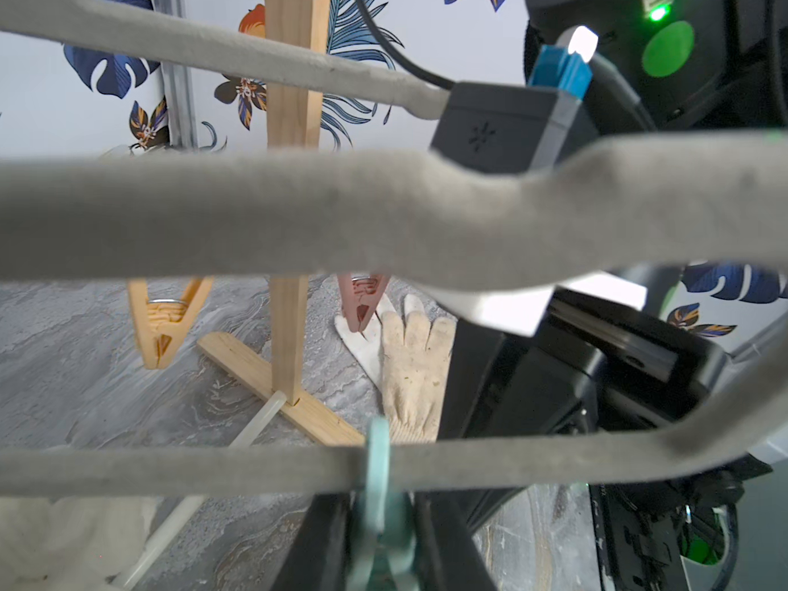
Q: From the tips of the fingers, how far is it to the teal clip at x=380, y=580? Give it in cm.
A: It measures 1.8 cm.
